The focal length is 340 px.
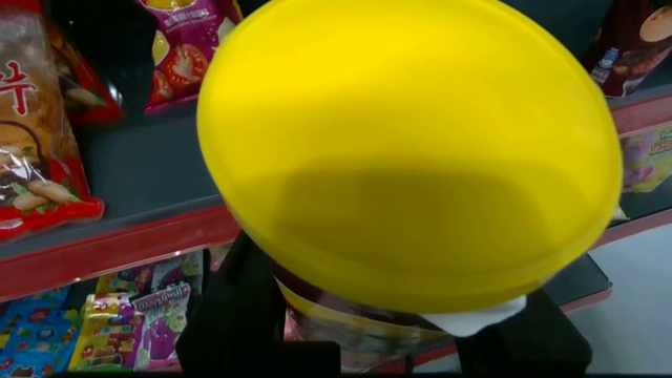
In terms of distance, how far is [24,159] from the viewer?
29.5cm

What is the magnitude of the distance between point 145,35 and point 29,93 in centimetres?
19.2

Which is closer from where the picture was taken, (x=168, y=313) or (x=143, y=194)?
(x=143, y=194)

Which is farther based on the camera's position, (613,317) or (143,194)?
(613,317)

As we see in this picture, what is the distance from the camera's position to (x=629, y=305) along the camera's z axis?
3.856ft

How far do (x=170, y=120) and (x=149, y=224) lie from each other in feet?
0.492

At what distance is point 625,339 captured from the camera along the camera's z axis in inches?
43.76

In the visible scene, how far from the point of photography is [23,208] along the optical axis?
0.975 feet

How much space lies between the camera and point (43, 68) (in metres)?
0.339

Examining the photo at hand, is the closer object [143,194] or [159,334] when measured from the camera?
[143,194]

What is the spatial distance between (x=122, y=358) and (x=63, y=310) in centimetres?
19.5

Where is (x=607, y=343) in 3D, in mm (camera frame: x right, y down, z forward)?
(874, 485, 1102)

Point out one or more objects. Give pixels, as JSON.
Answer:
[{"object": "wide lid", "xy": [410, 148]}]

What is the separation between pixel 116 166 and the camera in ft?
1.164

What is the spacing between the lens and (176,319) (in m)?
0.644

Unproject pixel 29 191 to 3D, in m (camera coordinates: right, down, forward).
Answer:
(-0.265, -0.002, 0.294)

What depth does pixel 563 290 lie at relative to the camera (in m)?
1.093
